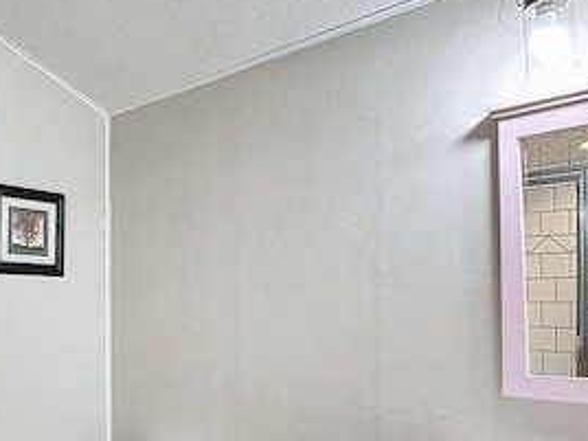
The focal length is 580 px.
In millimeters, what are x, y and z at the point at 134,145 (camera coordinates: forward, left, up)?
(2612, 741, 336)

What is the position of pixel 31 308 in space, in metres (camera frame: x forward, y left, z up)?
(2.26, 1.12, -0.37)

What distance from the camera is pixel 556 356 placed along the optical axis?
5.58ft

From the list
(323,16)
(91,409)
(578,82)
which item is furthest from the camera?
(91,409)

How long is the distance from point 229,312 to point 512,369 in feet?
3.22

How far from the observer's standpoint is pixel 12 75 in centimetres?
231

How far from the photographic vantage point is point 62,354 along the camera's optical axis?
7.77 feet

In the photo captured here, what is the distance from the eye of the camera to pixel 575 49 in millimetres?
1791

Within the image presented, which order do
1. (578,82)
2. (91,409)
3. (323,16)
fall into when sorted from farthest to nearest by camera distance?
(91,409)
(323,16)
(578,82)

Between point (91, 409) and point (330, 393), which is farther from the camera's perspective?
point (91, 409)

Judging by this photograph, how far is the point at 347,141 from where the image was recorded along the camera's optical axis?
6.81 ft

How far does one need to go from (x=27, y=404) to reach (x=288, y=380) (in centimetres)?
111

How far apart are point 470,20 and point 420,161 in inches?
15.9

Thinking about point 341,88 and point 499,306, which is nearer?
point 499,306

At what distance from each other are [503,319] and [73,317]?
169cm

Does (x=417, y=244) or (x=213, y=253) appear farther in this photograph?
(x=213, y=253)

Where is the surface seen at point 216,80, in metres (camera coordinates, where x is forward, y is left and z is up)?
(2.40, 0.34, 0.55)

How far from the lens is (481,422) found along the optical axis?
69.2 inches

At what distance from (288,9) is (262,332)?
1.11 meters

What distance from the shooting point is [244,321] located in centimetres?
221

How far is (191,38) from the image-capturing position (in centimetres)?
222

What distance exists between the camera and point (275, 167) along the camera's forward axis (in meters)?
2.21

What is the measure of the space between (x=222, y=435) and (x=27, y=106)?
1.60 meters
